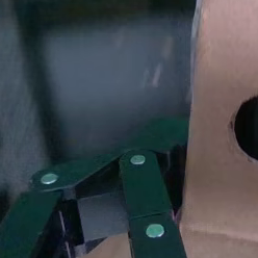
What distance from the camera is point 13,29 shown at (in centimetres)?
48.4

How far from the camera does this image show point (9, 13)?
477 millimetres

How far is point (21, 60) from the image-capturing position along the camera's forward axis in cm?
49.1

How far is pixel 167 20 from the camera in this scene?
56.9 centimetres

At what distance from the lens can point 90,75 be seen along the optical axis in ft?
1.921

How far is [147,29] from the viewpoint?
0.577 m
